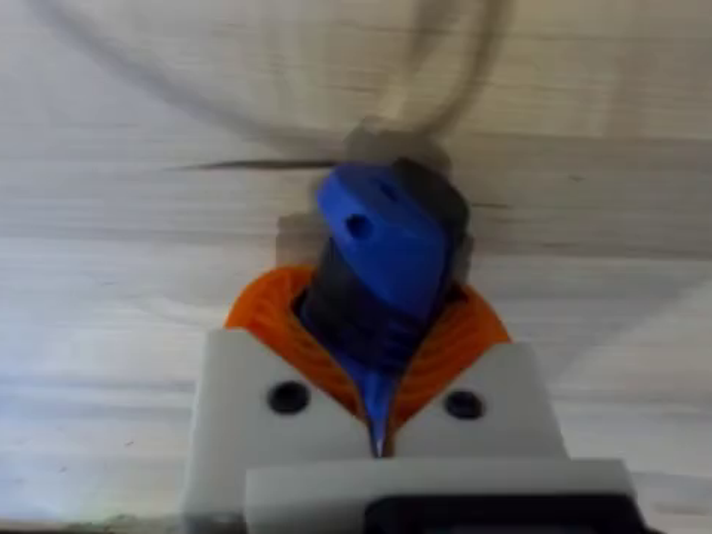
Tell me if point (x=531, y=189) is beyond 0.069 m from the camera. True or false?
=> True.
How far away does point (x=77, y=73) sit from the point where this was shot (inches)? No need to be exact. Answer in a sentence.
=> Along the camera's viewing axis, point (x=77, y=73) is 6 in out.
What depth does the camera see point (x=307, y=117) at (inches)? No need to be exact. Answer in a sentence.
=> Along the camera's viewing axis, point (x=307, y=117) is 6 in out.
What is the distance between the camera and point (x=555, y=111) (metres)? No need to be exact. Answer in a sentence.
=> Point (x=555, y=111) lies at roughly 0.15 m from the camera.
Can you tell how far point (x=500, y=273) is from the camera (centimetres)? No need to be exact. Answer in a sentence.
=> In camera coordinates, point (x=500, y=273) has a depth of 20 cm.
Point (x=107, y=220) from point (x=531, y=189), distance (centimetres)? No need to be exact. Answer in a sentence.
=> The estimated distance from point (x=531, y=189) to point (x=107, y=220) is 14 cm.
